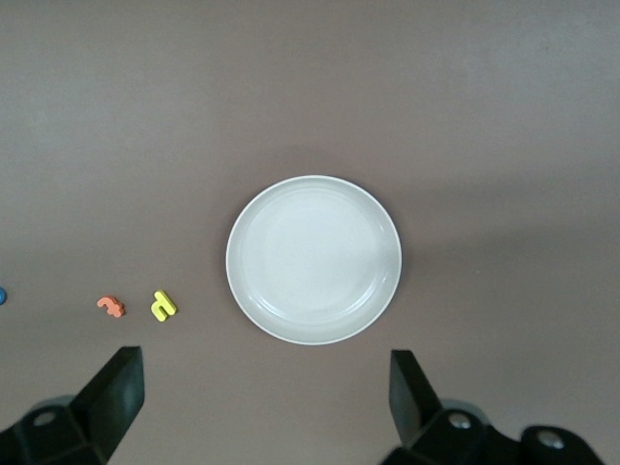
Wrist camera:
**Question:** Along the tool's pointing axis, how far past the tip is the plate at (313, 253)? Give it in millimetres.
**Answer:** Along where the gripper points, the separation between its tips and the plate at (313, 253) is 326 mm.

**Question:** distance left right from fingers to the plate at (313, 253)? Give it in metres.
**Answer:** The lateral move that lines the hand up with the plate at (313, 253) is 0.032 m to the right.

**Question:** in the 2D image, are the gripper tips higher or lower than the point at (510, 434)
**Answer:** In the 2D image, the gripper tips appear higher than the point at (510, 434).

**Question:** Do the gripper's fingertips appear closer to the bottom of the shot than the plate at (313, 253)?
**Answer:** Yes.

